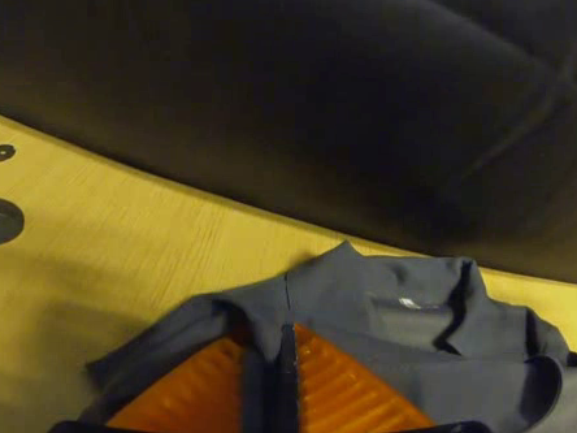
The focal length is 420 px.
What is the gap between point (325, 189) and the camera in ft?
1.103

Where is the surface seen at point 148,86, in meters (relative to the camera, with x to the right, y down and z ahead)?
(-0.098, -0.100, 0.264)

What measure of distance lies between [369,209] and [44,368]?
0.284 m

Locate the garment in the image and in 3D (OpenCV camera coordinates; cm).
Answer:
[429,317], at (12.4, 10.6, 34.7)

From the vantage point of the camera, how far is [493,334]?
13.99 inches

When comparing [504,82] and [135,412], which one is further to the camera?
[504,82]

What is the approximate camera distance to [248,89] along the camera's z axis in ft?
0.843

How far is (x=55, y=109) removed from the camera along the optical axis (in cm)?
29.6

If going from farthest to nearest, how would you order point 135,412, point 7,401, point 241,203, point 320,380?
1. point 241,203
2. point 7,401
3. point 320,380
4. point 135,412

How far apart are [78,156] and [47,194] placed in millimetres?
66

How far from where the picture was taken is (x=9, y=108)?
30.3cm

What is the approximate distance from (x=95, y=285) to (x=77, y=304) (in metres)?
0.023

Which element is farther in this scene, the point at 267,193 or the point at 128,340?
the point at 267,193

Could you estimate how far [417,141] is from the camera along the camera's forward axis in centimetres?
27.9

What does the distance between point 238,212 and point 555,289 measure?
405mm

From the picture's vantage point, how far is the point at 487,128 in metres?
0.261

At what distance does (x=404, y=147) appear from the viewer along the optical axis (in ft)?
0.936

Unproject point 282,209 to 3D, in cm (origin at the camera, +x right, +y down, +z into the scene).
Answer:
(-0.5, -0.6, 37.1)
